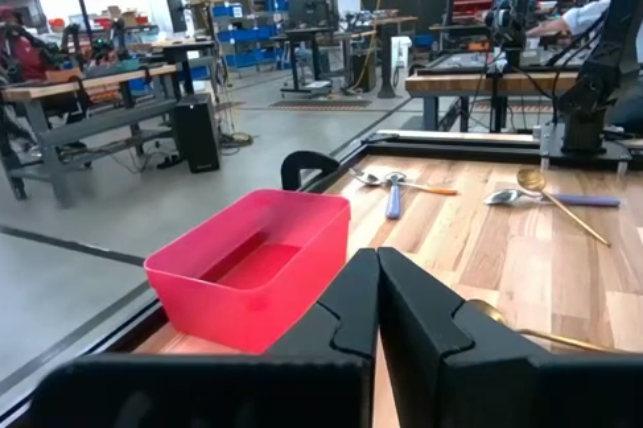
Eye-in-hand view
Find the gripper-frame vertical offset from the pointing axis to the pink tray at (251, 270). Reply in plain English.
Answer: For the arm to point straight at the pink tray at (251, 270), its up/down shift in the gripper frame is 6.9 inches down.
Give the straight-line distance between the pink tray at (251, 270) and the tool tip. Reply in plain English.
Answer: The pink tray at (251, 270) is located 14.4 inches from the end effector's fingertips.
